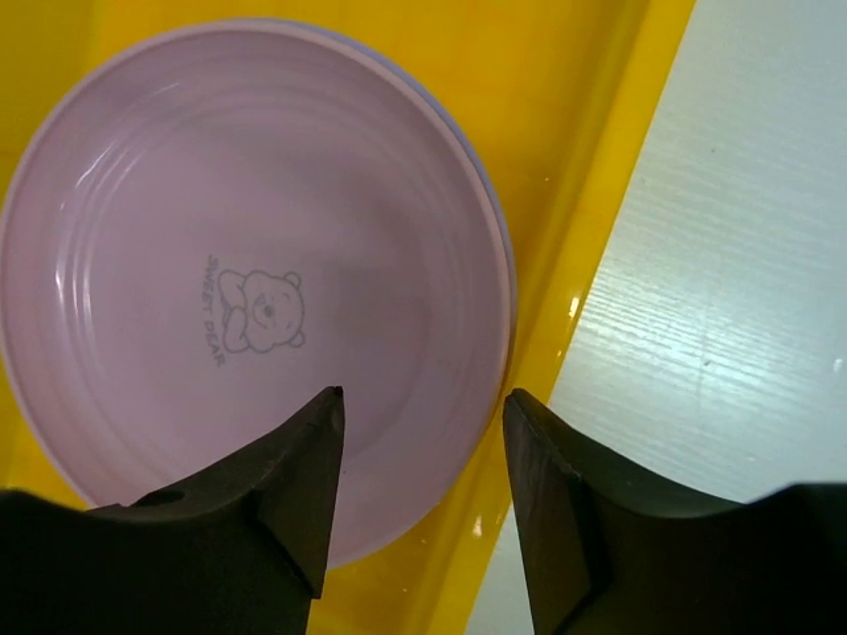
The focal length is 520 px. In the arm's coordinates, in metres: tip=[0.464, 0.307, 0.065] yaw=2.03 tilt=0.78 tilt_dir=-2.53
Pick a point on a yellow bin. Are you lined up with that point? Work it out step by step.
Yellow bin: at (551, 85)
Spot straight below the gripper: (439, 378)
Gap right in the picture ≈ 0.040 m
Gap up in the picture ≈ 0.110 m
Picture right, in the arm's axes = (cos(yaw), sin(yaw)) = (cos(2.03), sin(2.03)) = (-0.443, 0.896)
Picture up, in the arm's axes = (-sin(yaw), cos(yaw)) = (-0.896, -0.443)
Move = gap right × picture right + gap up × picture up = 0.040 × (-0.443, 0.896) + 0.110 × (-0.896, -0.443) = (-0.116, -0.013) m
Target = tip + move = (0.464, 0.307) + (-0.116, -0.013) = (0.348, 0.294) m
Distance to move = √((-0.116)² + (-0.013)²) = 0.117 m
Lined up (within 0.02 m)? 0.117 ≥ 0.02, so no
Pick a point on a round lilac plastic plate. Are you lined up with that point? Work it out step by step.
Round lilac plastic plate: at (252, 224)
Spot straight below the gripper: (439, 378)
Gap right in the picture ≈ -0.073 m
Gap up in the picture ≈ 0.056 m
Picture right, in the arm's axes = (cos(yaw), sin(yaw)) = (cos(2.03), sin(2.03)) = (-0.443, 0.896)
Picture up, in the arm's axes = (-sin(yaw), cos(yaw)) = (-0.896, -0.443)
Move = gap right × picture right + gap up × picture up = -0.073 × (-0.443, 0.896) + 0.056 × (-0.896, -0.443) = (-0.018, -0.090) m
Target = tip + move = (0.464, 0.307) + (-0.018, -0.090) = (0.446, 0.217) m
Distance to move = √((-0.018)² + (-0.090)²) = 0.092 m
Lined up (within 0.02 m)? 0.092 ≥ 0.02, so no
